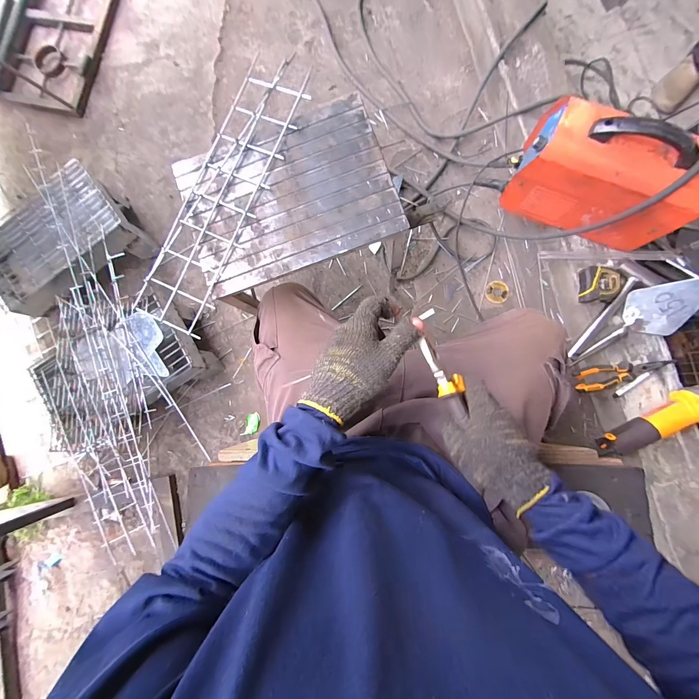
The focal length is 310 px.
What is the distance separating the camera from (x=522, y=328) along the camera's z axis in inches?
20.75

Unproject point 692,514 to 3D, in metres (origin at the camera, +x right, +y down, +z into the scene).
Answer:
(0.771, 0.371, 0.698)

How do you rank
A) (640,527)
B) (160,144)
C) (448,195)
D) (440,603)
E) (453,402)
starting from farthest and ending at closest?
1. (160,144)
2. (448,195)
3. (640,527)
4. (453,402)
5. (440,603)

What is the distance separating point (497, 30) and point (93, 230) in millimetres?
1169

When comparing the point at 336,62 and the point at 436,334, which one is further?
the point at 336,62

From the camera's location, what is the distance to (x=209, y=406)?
0.91 metres

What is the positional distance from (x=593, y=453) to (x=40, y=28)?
2026 mm

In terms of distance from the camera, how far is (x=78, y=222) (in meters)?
0.80

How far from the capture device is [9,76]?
1.03 m

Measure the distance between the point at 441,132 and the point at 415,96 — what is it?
137mm

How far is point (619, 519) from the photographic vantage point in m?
0.31

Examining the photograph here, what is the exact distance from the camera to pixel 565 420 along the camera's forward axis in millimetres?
811

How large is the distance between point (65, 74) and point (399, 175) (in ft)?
3.88

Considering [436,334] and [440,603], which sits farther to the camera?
[436,334]

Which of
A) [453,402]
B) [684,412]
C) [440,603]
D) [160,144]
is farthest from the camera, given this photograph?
[160,144]

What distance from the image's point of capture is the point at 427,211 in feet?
2.10

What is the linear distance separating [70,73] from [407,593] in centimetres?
167.3

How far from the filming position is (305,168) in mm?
521

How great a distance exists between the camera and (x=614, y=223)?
0.67 metres

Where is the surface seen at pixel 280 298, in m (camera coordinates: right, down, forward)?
(-0.129, -0.095, 0.579)

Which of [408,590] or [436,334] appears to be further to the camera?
[436,334]

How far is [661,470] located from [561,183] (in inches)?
26.88

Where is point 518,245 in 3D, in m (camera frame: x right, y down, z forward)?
(0.471, -0.289, 0.868)
